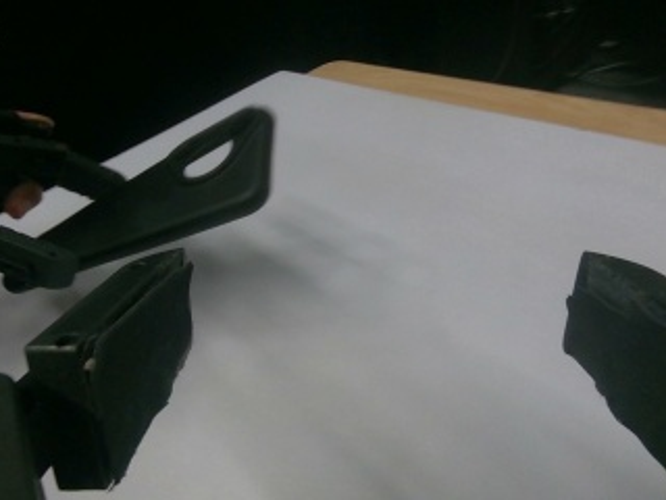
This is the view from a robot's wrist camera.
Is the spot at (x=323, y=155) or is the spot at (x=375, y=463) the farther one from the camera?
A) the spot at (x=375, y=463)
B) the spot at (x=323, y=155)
B)
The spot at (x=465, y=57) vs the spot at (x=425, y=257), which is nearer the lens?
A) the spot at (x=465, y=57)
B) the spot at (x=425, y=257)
B)
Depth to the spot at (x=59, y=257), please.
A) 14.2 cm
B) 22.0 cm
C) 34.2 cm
B)
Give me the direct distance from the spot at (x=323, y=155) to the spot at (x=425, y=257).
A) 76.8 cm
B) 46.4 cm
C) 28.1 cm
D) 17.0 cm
D)
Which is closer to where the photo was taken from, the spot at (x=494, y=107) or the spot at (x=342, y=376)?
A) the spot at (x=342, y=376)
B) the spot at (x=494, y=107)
A)
